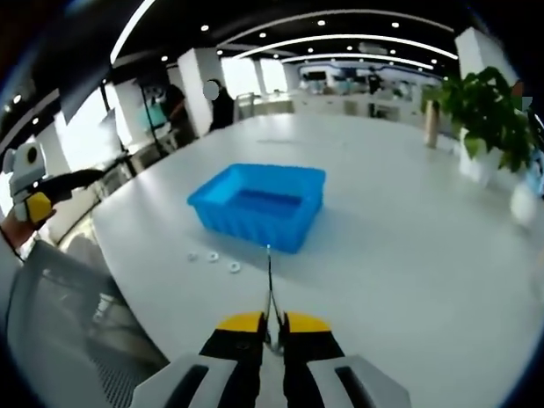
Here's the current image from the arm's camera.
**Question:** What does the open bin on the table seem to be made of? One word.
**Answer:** Plastic

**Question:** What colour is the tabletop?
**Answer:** The tabletop is white.

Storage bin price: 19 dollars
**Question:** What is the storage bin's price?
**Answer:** 19 dollars

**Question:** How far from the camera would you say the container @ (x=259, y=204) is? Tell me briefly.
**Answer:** 30 cm.

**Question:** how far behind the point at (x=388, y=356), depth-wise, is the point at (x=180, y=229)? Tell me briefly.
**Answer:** by 19 cm

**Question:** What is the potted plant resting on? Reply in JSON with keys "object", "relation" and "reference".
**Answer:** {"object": "potted plant", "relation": "on", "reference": "table"}

